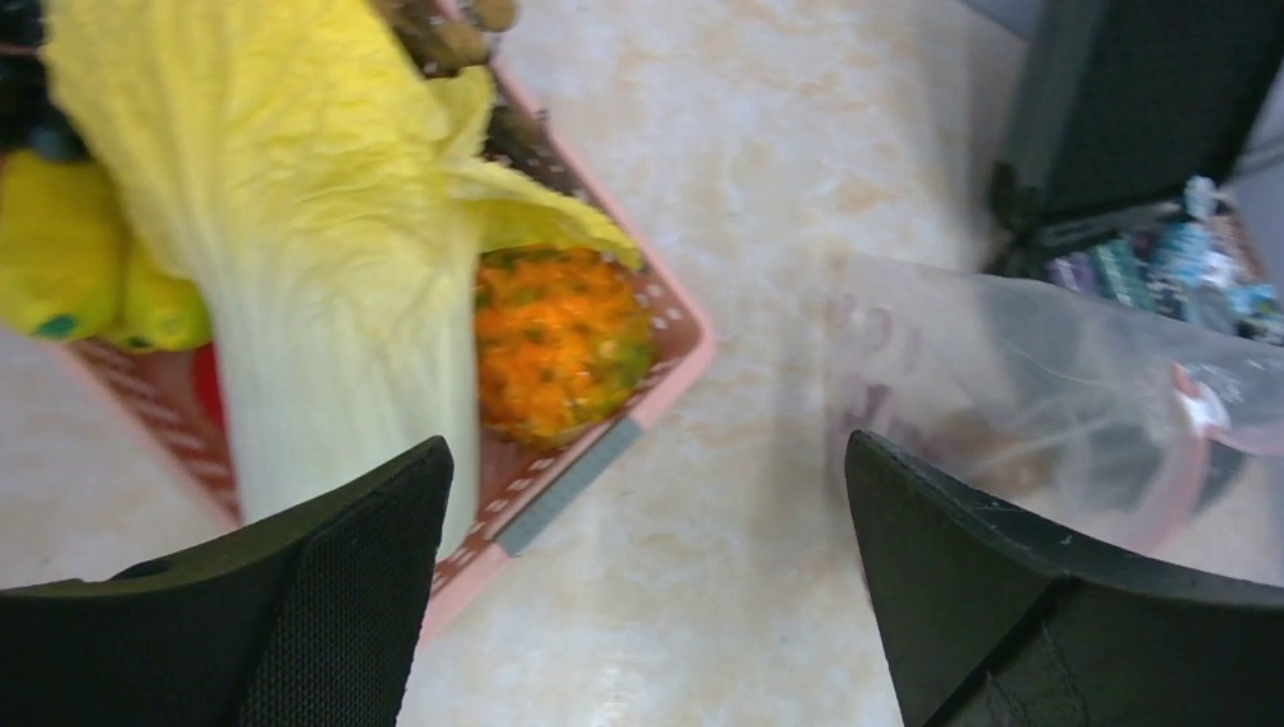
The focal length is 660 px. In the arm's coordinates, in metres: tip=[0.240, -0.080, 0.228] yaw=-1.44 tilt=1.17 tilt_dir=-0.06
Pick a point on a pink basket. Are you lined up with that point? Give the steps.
Pink basket: at (506, 526)
Where the gripper would land if it went straight down: (488, 497)
Error right in the image ~ -0.003 m
Error up in the image ~ -0.016 m
Image right, in the arm's axes = (cos(yaw), sin(yaw)) = (cos(-1.44), sin(-1.44)) = (0.130, -0.991)
Image up, in the arm's axes = (-sin(yaw), cos(yaw)) = (0.991, 0.130)
Move = error right * image right + error up * image up = -0.003 * (0.130, -0.991) + (-0.016) * (0.991, 0.130) = (-0.016, 0.001) m
New position = tip + move = (0.240, -0.080) + (-0.016, 0.001) = (0.224, -0.079) m
Length of the move = sqrt((-0.016)**2 + 0.001**2) = 0.016 m
Lined up (within 0.02 m)? 0.016 < 0.02, so yes
